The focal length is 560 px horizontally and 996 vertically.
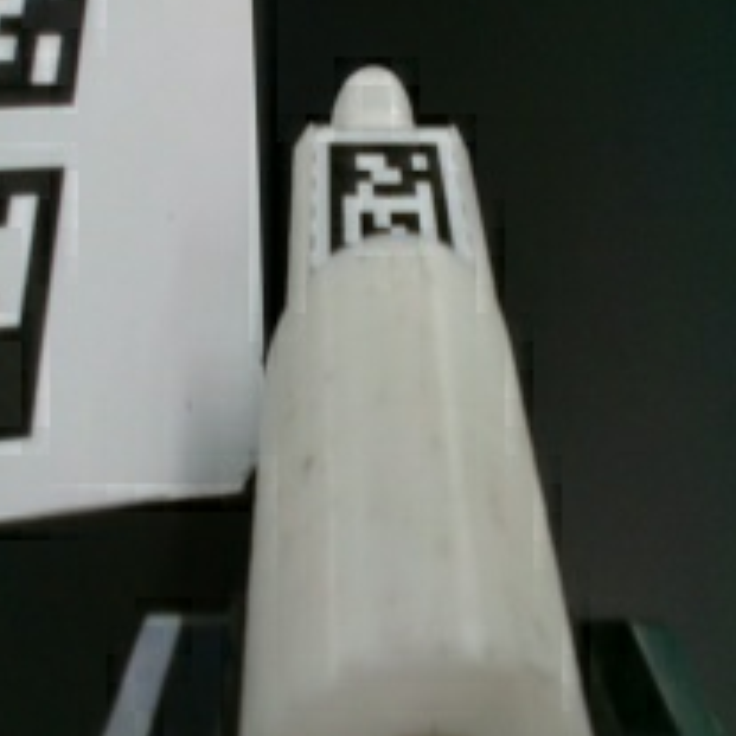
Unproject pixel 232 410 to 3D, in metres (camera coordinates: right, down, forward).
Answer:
(-0.030, 0.005, 0.125)

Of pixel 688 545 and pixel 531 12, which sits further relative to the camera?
pixel 531 12

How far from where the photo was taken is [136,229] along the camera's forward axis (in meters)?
0.141

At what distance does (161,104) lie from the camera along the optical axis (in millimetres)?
157

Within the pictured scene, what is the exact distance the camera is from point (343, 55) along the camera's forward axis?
0.568 feet

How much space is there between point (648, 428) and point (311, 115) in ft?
0.331

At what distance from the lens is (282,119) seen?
16.0cm

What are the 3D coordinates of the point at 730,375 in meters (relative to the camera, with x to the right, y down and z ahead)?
(0.092, 0.001, 0.143)

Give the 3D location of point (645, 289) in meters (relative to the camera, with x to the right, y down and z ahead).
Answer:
(0.074, -0.012, 0.151)

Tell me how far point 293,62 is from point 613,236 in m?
0.097

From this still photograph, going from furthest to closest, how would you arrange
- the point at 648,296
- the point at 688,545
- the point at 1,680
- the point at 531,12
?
the point at 531,12 > the point at 648,296 > the point at 688,545 > the point at 1,680

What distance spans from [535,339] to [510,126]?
0.046 metres

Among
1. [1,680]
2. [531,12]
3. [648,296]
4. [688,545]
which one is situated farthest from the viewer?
[531,12]

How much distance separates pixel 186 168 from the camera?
150mm

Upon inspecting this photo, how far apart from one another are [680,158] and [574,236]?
0.044 metres

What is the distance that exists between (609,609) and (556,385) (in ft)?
0.107

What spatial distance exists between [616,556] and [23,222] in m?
0.146

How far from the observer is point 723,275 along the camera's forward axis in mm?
155

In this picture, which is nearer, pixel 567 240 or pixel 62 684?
pixel 62 684

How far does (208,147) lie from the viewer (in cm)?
15.3

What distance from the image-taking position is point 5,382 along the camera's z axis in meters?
0.122

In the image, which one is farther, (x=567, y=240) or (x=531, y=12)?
(x=531, y=12)

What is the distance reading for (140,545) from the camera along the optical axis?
0.372 feet
